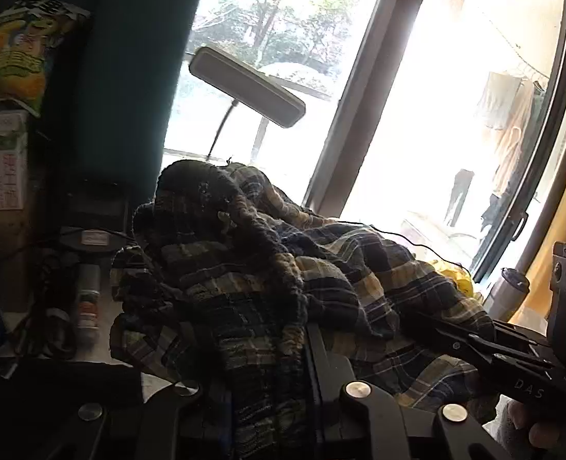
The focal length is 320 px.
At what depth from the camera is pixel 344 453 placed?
0.060m

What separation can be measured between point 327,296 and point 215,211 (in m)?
0.050

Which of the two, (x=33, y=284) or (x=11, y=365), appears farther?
(x=33, y=284)

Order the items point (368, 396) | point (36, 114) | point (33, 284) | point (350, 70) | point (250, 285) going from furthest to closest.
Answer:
point (350, 70), point (33, 284), point (36, 114), point (250, 285), point (368, 396)

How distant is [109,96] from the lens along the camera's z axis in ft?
1.048

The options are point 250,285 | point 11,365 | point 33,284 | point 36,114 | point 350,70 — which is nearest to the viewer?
point 250,285

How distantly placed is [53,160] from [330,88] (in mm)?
537

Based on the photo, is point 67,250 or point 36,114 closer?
point 36,114

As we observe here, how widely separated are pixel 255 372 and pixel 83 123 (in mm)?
386

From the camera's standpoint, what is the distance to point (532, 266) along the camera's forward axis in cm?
80.9

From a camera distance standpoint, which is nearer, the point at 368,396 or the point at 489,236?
the point at 368,396

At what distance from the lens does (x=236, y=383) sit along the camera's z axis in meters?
0.081

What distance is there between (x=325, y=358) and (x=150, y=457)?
5.8 centimetres

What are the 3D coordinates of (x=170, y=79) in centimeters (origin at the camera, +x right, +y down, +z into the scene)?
(-13.3, -18.3, 33.6)

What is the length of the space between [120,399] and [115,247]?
17.8 centimetres

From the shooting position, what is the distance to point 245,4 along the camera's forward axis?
1.595 ft

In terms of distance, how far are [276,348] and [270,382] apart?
0.036 feet

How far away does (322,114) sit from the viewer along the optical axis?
0.653 metres

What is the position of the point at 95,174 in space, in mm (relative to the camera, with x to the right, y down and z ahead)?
(-251, -79, 370)

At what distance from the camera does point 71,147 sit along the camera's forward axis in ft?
1.115

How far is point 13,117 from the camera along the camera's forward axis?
0.721ft

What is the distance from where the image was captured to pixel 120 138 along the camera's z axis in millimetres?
358

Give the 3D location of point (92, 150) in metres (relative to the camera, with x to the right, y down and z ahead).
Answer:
(-0.246, -0.108, 0.352)
